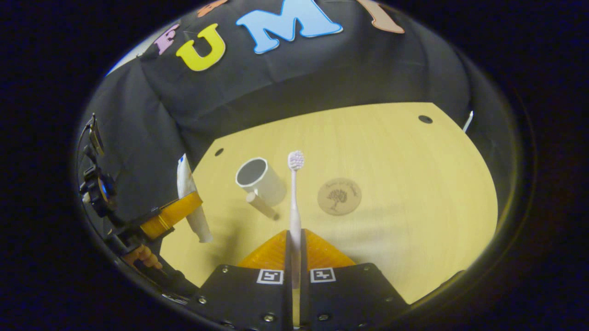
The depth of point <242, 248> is 27.0 cm.
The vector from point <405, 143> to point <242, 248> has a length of 51.3 cm.
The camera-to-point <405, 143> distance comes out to 32.3 cm.
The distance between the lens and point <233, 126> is 71.1 cm.
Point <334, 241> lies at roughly 23.1 cm from the camera.
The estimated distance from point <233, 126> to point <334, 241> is 74.5 cm.
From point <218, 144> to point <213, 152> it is 7.3 cm.
